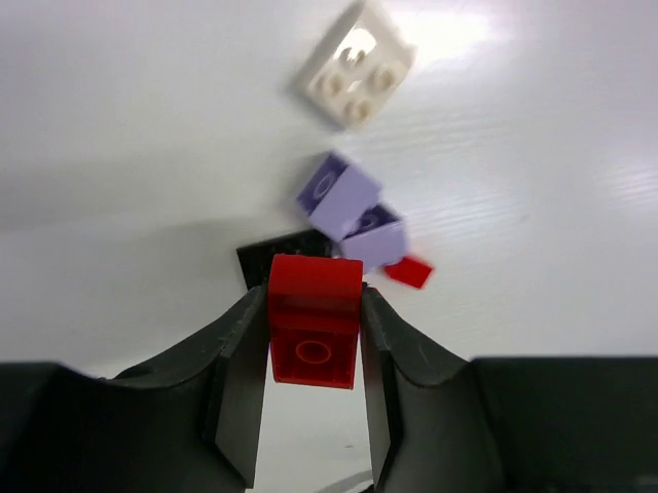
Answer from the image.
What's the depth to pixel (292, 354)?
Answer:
Approx. 14.5 cm
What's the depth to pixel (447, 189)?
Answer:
Approx. 22.4 cm
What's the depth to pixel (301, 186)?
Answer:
Approx. 20.2 cm
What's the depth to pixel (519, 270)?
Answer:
Approx. 26.2 cm
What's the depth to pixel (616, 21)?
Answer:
Approx. 21.0 cm
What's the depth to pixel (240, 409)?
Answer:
Approx. 9.4 cm
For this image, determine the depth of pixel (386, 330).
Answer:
Approx. 10.0 cm
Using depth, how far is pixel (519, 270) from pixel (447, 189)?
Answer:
Approx. 8.4 cm
